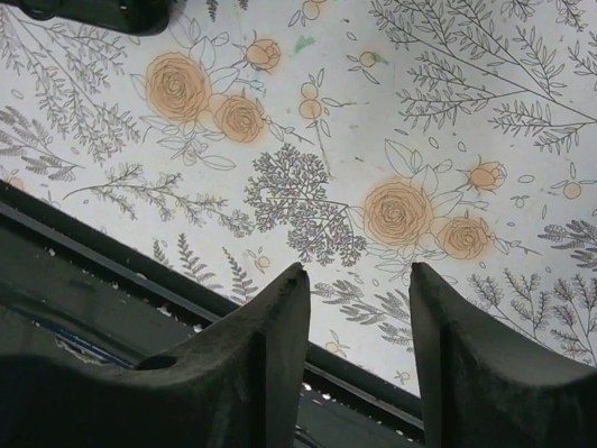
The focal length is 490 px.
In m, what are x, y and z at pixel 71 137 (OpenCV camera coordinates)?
(-0.140, -0.054, 0.321)

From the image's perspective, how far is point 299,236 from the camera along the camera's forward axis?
0.302m

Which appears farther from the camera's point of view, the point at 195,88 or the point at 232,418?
the point at 195,88

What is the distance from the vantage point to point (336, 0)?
24.8cm

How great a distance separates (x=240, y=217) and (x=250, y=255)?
0.085 ft

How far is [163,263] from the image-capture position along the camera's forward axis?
337mm

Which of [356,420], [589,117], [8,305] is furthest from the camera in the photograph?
[8,305]

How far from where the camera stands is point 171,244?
0.330 meters

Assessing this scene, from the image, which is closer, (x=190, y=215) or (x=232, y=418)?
(x=232, y=418)

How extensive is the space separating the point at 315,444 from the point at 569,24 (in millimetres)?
315

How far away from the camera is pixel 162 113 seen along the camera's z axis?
29.8 cm

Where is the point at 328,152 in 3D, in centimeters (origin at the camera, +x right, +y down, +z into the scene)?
(1.8, -4.1, 27.8)

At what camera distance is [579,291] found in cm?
26.5

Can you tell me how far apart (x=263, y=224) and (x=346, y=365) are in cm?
11.3

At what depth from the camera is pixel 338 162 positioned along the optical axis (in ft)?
0.915

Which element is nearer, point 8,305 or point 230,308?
point 230,308

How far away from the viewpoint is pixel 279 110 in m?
0.278

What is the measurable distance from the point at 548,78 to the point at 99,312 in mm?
329

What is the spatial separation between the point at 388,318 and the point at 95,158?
210 millimetres

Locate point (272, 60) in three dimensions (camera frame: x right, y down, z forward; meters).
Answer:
(-0.014, -0.090, 0.269)

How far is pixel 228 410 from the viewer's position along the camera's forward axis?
0.209 feet

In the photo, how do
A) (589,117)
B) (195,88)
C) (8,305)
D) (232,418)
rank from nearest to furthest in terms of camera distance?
(232,418)
(589,117)
(195,88)
(8,305)

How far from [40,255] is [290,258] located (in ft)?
0.591
